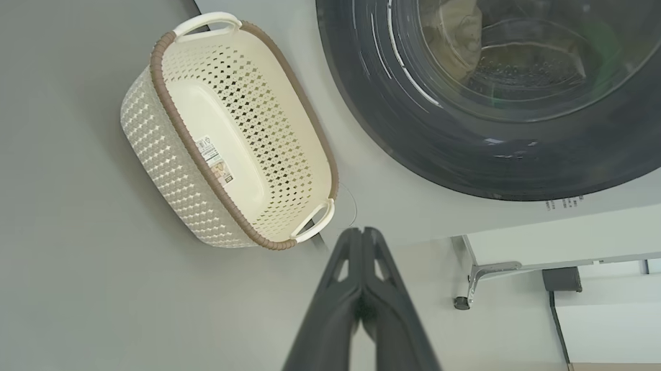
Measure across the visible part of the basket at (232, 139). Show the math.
Physical span ≈ 24.5 cm
Edges: (156, 185), (305, 95)
Apparent span = √((305 − 156)² + (185 − 95)²) = 174 px
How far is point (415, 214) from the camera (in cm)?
56.1
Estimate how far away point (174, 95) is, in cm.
50.6
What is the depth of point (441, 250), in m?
1.28
